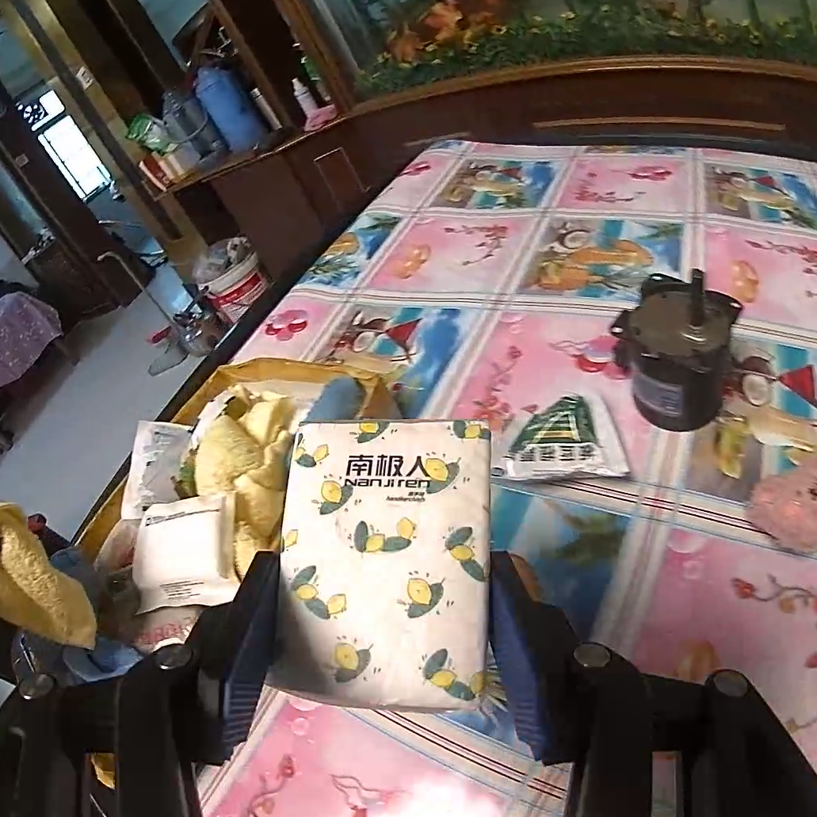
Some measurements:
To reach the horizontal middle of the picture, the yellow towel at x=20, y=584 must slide right.
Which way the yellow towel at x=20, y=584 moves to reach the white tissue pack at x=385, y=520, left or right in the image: right.
